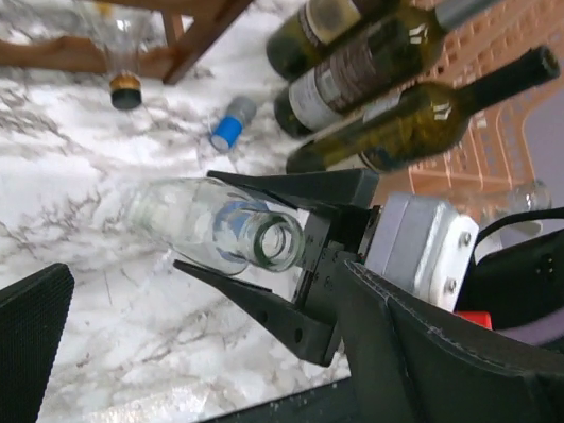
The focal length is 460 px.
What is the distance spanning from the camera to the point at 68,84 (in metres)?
0.432

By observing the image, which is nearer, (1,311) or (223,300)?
(1,311)

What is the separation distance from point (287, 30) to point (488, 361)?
0.563 meters

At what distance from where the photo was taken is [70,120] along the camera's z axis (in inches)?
16.75

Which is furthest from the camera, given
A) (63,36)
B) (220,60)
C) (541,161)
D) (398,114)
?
(541,161)

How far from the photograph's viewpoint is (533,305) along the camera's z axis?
23.2cm

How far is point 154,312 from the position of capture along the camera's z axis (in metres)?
0.434

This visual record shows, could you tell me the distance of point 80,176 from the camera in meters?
0.419

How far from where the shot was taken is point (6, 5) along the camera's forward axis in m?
0.411

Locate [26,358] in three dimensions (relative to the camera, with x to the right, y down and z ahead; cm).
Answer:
(-6.3, 3.6, 10.5)

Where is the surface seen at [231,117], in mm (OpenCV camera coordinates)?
(-59, -107, 520)

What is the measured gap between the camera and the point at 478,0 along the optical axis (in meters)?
0.415

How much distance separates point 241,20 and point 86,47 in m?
0.248

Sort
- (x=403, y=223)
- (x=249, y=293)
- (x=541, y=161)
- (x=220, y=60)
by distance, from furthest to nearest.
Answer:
1. (x=541, y=161)
2. (x=220, y=60)
3. (x=249, y=293)
4. (x=403, y=223)

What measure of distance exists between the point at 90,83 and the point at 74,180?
106 mm

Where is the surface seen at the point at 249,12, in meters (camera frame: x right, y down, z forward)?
(-0.045, -0.266, 0.613)

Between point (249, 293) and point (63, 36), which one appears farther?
point (63, 36)

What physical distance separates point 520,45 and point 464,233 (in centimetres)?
57.3

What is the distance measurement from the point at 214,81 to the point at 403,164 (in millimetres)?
239

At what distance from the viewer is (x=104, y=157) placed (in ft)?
1.439

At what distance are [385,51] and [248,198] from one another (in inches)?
10.80

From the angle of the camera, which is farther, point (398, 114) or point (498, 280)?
point (398, 114)

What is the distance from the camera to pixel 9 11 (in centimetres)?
41.1
